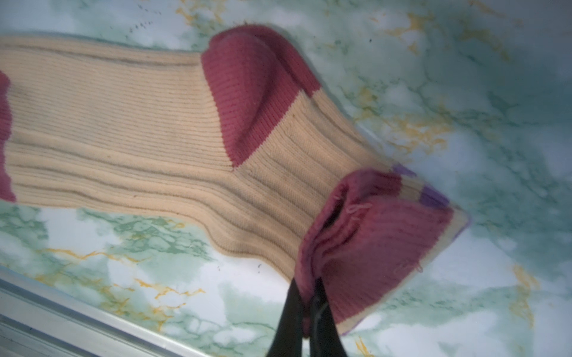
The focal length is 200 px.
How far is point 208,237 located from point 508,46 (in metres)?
0.178

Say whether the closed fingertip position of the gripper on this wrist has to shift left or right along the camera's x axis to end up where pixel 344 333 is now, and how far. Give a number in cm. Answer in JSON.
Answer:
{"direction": "right", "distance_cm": 2.9}

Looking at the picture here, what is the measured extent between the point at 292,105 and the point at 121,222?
0.415ft

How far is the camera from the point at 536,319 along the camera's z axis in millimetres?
118

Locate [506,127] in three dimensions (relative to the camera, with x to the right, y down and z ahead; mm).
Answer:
(102, -22, 99)

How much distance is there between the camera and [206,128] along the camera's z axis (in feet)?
0.331

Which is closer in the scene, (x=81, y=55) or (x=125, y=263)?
(x=81, y=55)

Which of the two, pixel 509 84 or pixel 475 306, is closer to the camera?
pixel 509 84

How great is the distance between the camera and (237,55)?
7.9 cm

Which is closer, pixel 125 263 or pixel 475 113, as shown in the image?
pixel 475 113

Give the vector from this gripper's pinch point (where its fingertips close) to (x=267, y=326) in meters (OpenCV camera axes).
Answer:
(-0.021, 0.045, 0.038)

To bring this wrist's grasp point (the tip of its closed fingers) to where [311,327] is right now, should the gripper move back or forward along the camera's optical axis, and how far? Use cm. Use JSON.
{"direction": "back", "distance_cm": 3.0}

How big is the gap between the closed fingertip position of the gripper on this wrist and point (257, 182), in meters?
0.052

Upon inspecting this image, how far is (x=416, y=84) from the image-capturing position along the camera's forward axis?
98 mm

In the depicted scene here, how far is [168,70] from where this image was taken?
10.1 cm

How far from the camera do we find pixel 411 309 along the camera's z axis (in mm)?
122

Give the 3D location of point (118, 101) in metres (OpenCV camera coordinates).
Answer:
(-0.096, -0.036, 0.105)

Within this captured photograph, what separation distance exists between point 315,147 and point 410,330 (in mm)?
124

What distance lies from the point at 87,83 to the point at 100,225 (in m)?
0.079

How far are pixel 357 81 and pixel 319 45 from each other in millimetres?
25

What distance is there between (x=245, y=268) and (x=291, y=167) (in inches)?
2.73

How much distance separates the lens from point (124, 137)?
0.105m

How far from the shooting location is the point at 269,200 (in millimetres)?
107

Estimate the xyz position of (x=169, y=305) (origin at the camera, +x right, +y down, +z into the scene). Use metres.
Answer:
(-0.089, 0.083, 0.134)

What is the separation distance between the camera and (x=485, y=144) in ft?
0.333
